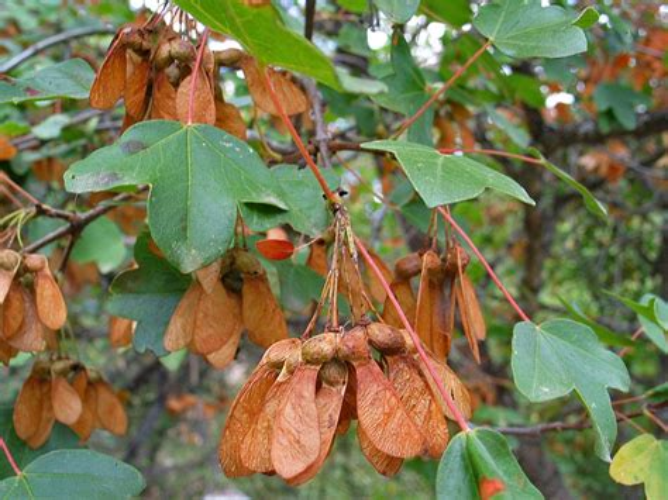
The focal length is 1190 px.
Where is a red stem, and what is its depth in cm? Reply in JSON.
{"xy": [415, 338], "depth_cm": 21.3}
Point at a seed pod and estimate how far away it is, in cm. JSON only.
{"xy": [326, 414], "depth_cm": 20.9}
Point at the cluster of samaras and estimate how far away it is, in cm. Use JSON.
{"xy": [333, 400], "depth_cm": 21.0}
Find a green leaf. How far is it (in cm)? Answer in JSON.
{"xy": [183, 183], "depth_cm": 23.5}
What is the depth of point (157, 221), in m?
0.233
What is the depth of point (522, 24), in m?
0.278
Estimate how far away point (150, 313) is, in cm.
28.7
